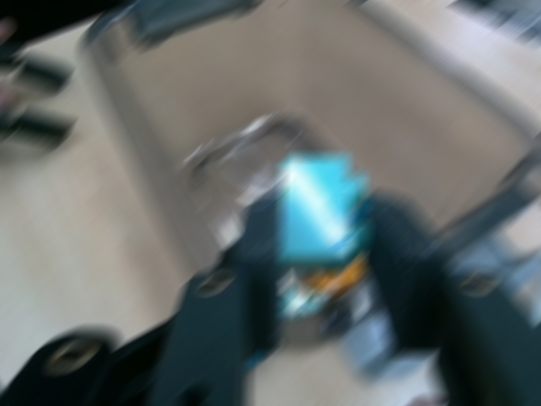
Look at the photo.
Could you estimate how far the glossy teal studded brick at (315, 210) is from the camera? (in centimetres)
9.5 centimetres.
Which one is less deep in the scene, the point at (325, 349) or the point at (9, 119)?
The point at (325, 349).
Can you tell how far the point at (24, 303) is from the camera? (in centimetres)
27.3 centimetres.
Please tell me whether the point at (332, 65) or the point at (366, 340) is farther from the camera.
The point at (332, 65).
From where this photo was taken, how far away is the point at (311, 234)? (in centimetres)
9.1 centimetres.
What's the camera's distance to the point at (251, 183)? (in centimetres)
31.4 centimetres.
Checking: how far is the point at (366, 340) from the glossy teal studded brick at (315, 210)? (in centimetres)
7.5 centimetres.
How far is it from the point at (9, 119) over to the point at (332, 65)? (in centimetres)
26.6 centimetres.
